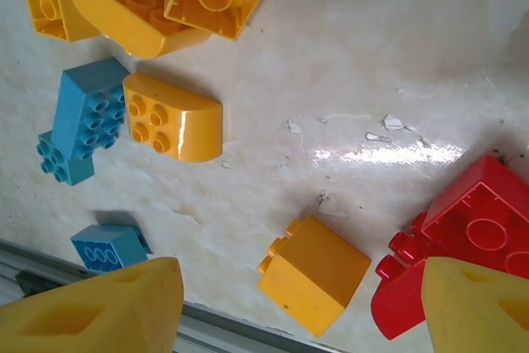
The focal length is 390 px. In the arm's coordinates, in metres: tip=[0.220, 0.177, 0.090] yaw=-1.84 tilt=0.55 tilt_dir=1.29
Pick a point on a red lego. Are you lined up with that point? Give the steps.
Red lego: at (490, 221)
Going straight down, the gripper lands at: (407, 141)
Offset right in the picture ≈ 0.036 m
Offset up in the picture ≈ -0.011 m
Picture right, in the arm's axes = (cos(yaw), sin(yaw)) = (cos(-1.84), sin(-1.84)) = (-0.266, -0.964)
Picture up, in the arm's axes = (-sin(yaw), cos(yaw)) = (0.964, -0.266)
Move = offset right * picture right + offset up * picture up = 0.036 * (-0.266, -0.964) + (-0.011) * (0.964, -0.266) = (-0.020, -0.032) m
Target = tip + move = (0.220, 0.177) + (-0.020, -0.032) = (0.200, 0.145) m
Length of the move = sqrt((-0.020)^2 + (-0.032)^2) = 0.038 m
Lined up (within 0.02 m)? 0.038 >= 0.02, so no
